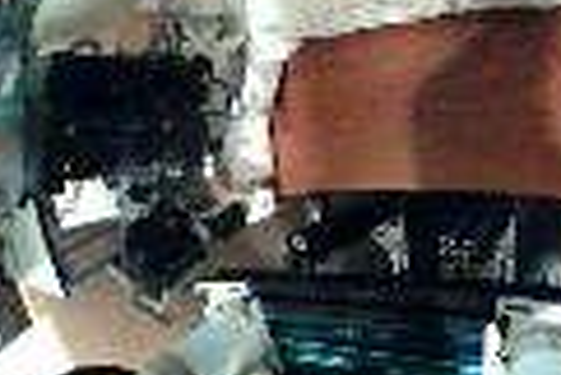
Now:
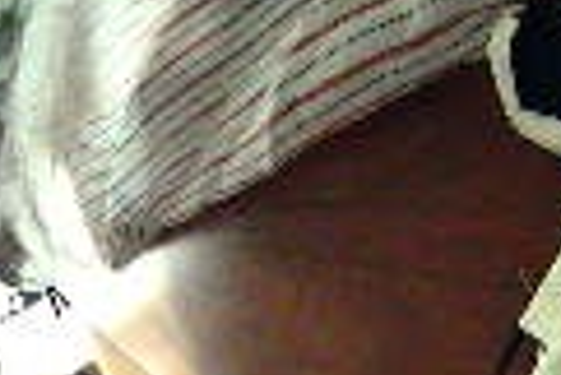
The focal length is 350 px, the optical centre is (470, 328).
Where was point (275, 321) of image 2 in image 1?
[422, 64]
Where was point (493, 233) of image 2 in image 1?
[520, 9]
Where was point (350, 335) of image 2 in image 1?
[464, 57]
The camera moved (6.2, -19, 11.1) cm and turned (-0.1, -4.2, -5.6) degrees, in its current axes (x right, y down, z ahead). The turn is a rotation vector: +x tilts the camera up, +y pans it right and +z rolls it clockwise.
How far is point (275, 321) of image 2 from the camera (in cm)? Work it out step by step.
In image 1: (422, 64)
Lens distortion: too large to triangulate
Depth by eye ≈ 10.4 cm
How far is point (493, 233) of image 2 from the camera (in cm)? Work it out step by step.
In image 1: (520, 9)
Lens distortion: too large to triangulate
Depth by eye ≈ 6.4 cm
